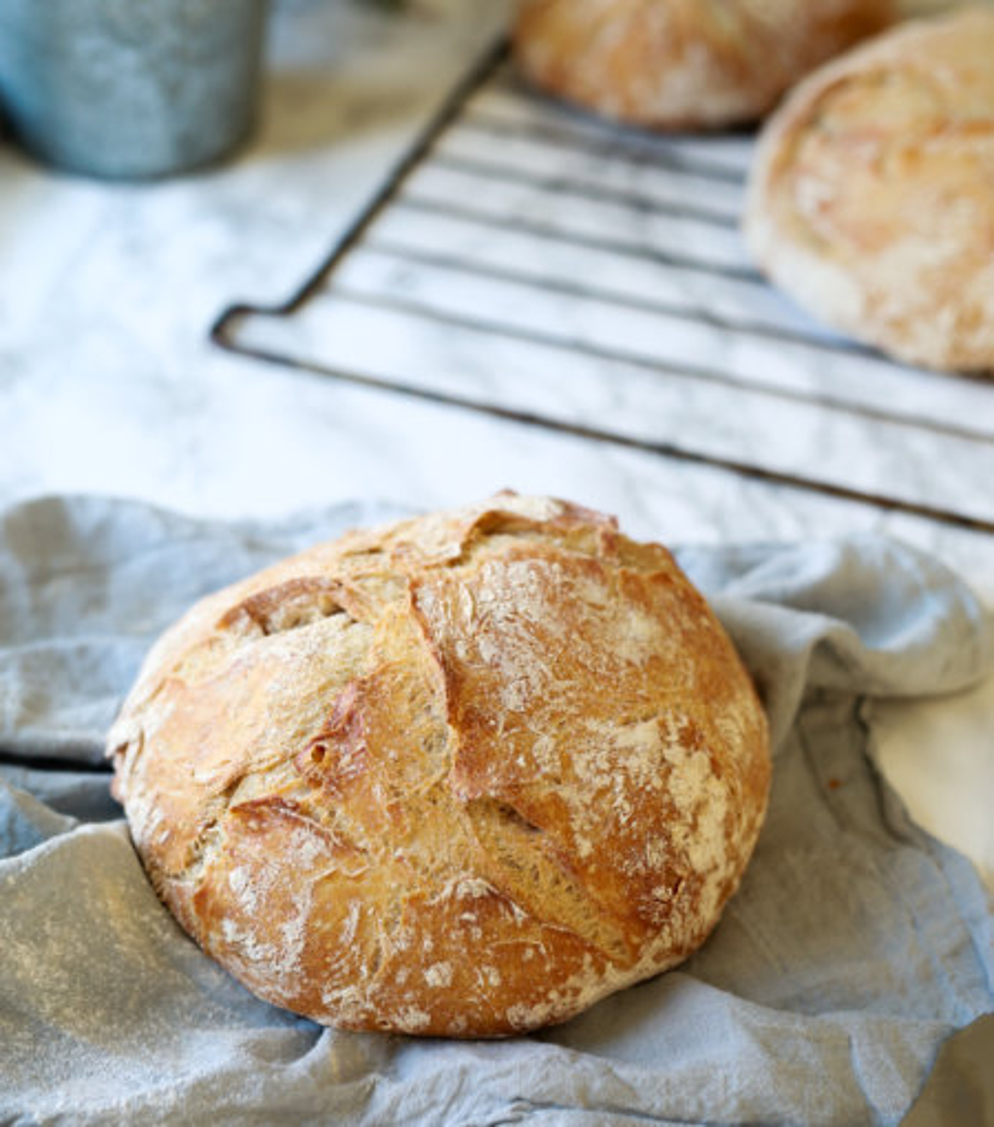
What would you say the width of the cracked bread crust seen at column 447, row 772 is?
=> 7.5 inches
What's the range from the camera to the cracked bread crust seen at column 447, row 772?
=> 22.8 inches
